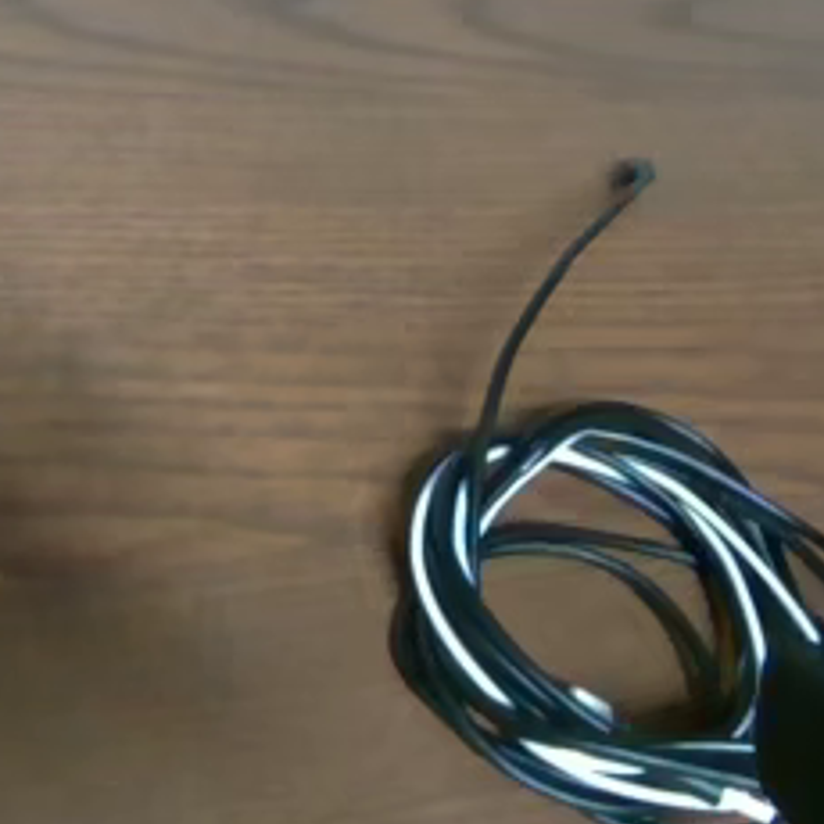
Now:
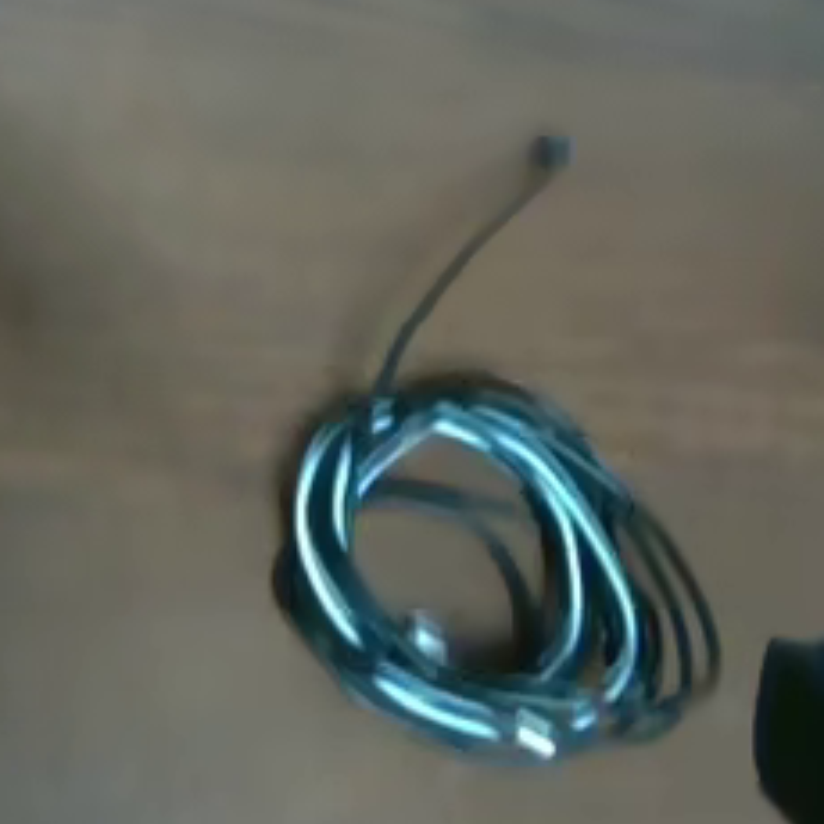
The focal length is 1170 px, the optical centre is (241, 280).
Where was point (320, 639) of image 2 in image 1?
[457, 707]
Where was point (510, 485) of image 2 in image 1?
[656, 520]
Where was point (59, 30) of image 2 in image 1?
[93, 91]
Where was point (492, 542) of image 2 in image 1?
[644, 585]
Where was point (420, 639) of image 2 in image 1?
[580, 699]
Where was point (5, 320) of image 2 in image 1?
[55, 377]
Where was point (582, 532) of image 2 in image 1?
[750, 567]
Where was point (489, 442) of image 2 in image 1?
[625, 473]
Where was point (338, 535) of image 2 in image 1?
[465, 587]
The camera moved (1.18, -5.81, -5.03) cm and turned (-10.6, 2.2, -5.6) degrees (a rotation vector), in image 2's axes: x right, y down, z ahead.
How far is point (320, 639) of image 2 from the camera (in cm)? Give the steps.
Same point in image 1: (457, 707)
Lens distortion: small
Without the rotation = (457, 707) rotated by (10.6, -2.2, 5.6) degrees = (371, 489)
Disparity in y = 489 - 639 = -150 px
Pixels from centre = 489 - 280 = 209 px
Depth = (focal length · move down - pixels from centre · move ahead) / disparity = (1170 · (-5.81) - 209 · (-5.03)) / (-150) = (-6797.7 - (-1051.27)) / (-150) = -5746.43 / (-150) = 38.3 cm
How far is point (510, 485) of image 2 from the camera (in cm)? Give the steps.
Same point in image 1: (656, 520)
Lens distortion: small
Without the rotation = (656, 520) rotated by (10.6, -2.2, 5.6) degrees = (583, 335)
Disparity in y = 335 - 485 = -150 px
Pixels from centre = 335 - 280 = 55 px
Depth = (focal length · move down - pixels from centre · move ahead) / disparity = (1170 · (-5.81) - 55 · (-5.03)) / (-150) = (-6797.7 - (-276.65)) / (-150) = -6521.05 / (-150) = 43.5 cm
